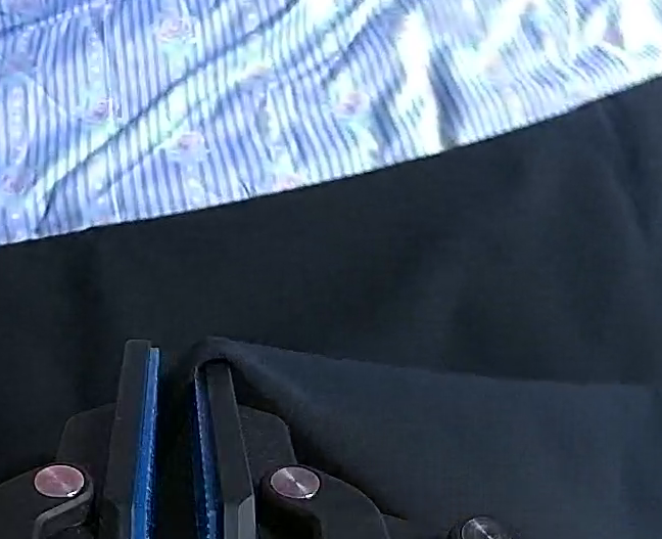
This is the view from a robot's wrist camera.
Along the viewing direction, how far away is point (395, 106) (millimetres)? 370
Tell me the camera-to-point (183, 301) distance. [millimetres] 304
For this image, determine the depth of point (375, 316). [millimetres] 313
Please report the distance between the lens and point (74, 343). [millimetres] 290
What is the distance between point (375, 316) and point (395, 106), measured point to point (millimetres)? 133
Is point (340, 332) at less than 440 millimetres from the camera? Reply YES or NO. YES
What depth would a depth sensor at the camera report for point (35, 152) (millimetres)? 334
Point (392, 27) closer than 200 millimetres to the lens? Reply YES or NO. NO
